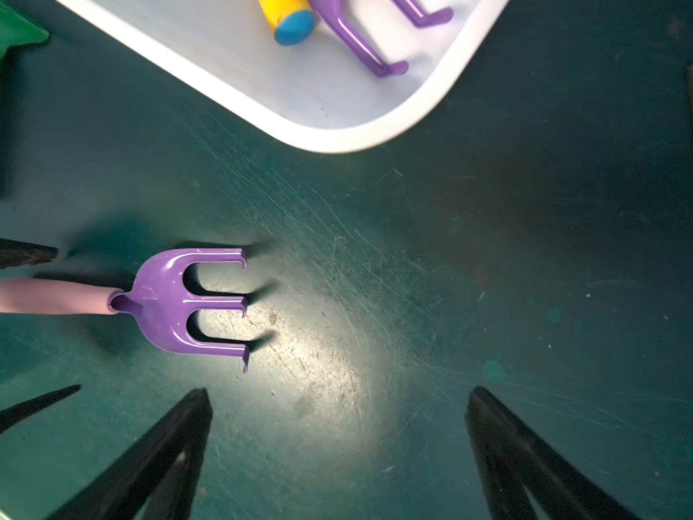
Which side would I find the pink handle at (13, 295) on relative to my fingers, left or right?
Left.
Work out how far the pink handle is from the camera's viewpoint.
21.2 centimeters.
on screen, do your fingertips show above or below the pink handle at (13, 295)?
Below.
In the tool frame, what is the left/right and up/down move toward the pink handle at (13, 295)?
Left: 23.3 centimeters; down: 3.5 centimeters.
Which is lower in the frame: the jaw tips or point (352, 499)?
Point (352, 499).
